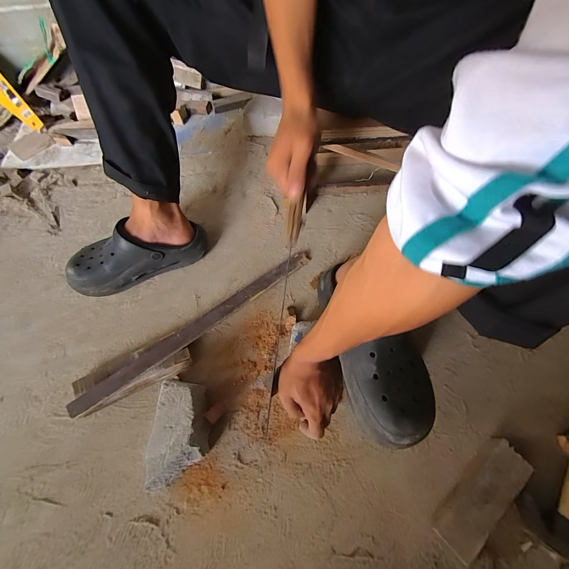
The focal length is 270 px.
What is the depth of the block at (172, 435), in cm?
44.3
